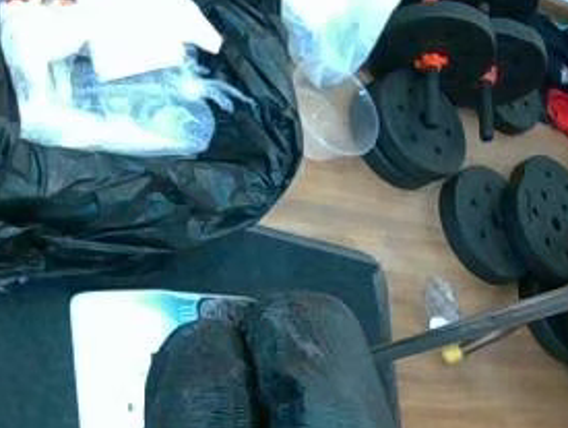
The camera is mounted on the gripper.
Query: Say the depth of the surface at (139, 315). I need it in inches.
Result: 37.5 inches or so.
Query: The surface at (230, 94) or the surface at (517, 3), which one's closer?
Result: It's the surface at (230, 94).
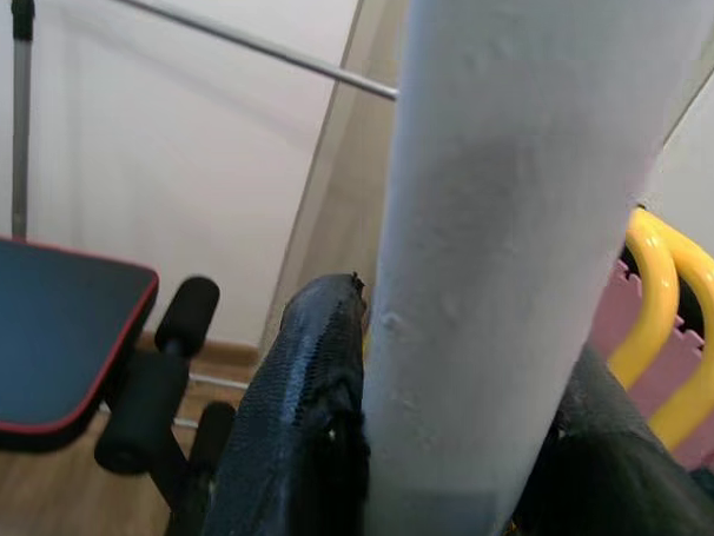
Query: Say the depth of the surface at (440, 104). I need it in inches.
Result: 2.1 inches or so.
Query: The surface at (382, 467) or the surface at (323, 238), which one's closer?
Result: It's the surface at (382, 467).
